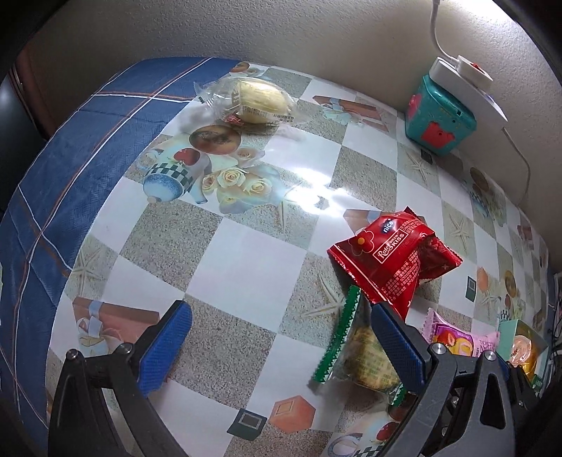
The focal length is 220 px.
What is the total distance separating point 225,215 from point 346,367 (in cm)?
13.3

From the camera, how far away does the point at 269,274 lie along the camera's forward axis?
0.144 metres

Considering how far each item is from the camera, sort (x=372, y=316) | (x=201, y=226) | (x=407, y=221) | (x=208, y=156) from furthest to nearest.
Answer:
1. (x=208, y=156)
2. (x=201, y=226)
3. (x=407, y=221)
4. (x=372, y=316)

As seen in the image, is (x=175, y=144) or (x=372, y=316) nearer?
(x=372, y=316)

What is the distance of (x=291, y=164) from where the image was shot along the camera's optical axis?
17.9cm

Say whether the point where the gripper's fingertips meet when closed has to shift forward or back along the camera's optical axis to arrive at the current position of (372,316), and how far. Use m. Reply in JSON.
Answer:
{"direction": "back", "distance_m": 0.023}

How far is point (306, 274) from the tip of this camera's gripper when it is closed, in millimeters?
27

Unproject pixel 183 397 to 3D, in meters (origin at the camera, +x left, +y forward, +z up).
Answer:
(0.064, 0.105, -0.104)

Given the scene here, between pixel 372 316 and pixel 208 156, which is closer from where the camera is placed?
pixel 372 316

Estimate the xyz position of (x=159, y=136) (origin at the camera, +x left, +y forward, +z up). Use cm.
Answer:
(12.5, 17.9, 10.9)

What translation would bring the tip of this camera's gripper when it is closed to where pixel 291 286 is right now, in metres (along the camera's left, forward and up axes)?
(-0.008, 0.012, 0.005)

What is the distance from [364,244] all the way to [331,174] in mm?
76

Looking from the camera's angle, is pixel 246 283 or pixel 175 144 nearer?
pixel 246 283

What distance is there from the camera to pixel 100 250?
0.431 feet

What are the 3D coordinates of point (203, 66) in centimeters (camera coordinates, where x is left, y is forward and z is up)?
(12.1, 24.3, 27.7)

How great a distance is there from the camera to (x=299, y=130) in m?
0.198

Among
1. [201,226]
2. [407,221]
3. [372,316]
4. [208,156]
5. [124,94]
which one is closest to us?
[372,316]

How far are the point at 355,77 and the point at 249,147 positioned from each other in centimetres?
21.2

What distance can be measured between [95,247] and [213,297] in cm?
11.5

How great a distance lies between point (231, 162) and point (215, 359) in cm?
15.2

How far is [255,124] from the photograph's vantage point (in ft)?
0.639

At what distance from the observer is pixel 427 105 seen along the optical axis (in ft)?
0.558

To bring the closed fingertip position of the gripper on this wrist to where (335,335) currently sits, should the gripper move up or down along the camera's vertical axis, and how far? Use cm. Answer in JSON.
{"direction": "down", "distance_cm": 2.6}

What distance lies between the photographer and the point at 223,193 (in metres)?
0.161

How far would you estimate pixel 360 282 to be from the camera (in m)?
0.133

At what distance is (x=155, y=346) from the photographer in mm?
71

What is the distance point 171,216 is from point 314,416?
0.586ft
